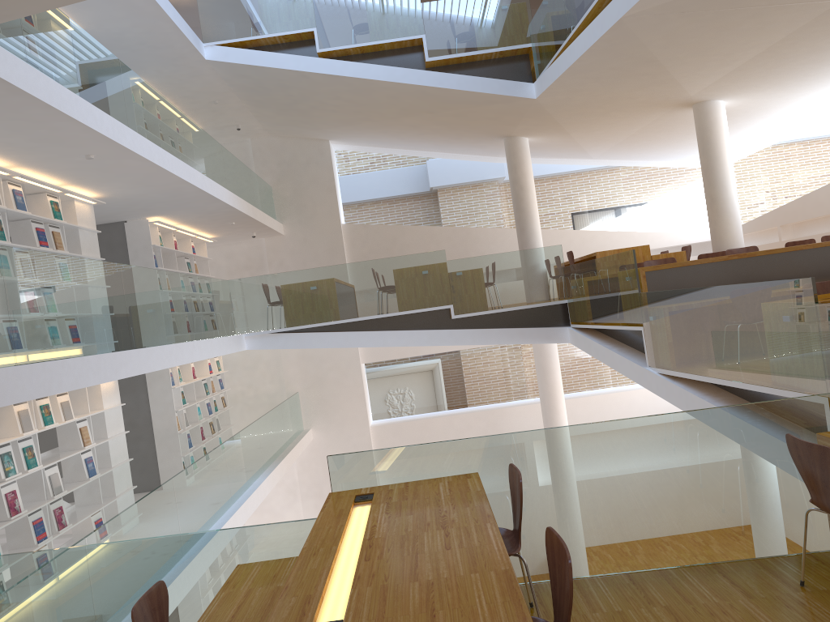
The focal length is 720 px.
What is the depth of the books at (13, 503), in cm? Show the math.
Edge pixels: (10, 490), (16, 515)
True span: about 21.5 cm
Apparent span = sqrt((16 - 10)^2 + (515 - 490)^2) = 26 px
Distance = focal length * true span / apparent span = 720 * 21.5 / 26 = 595.4 cm
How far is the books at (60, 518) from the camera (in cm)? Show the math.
Edge pixels: (57, 506), (63, 529)
True span: about 22.6 cm
Apparent span = sqrt((63 - 57)^2 + (529 - 506)^2) = 24 px
Distance = focal length * true span / apparent span = 720 * 22.6 / 24 = 678.0 cm
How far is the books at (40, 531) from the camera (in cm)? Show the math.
Edge pixels: (36, 518), (42, 542)
True span: about 21.9 cm
Apparent span = sqrt((42 - 36)^2 + (542 - 518)^2) = 25 px
Distance = focal length * true span / apparent span = 720 * 21.9 / 25 = 630.7 cm
